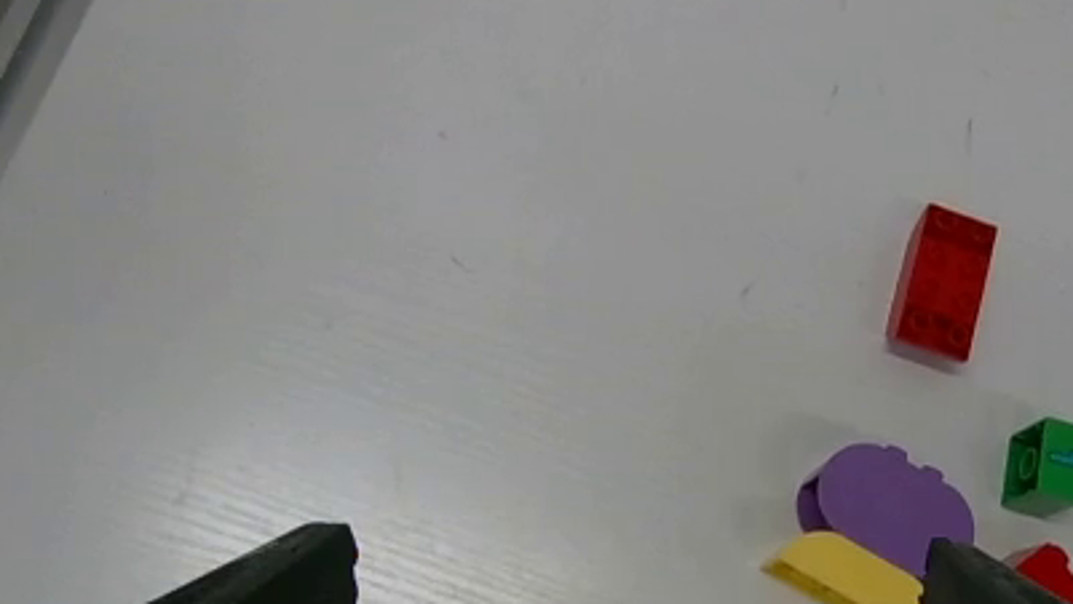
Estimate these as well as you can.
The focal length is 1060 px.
> Which direction, right or left, would a camera pan that heads away from the red brick at (943,281)?
left
> Which thirds line could the red brick at (943,281) reach without crossing the centre of the frame: right or left?
right
> From the middle of the image, which direction, right or left, should a sideways sweep go so that it meets the small green brick at (1050,466) on its way to the border?
right
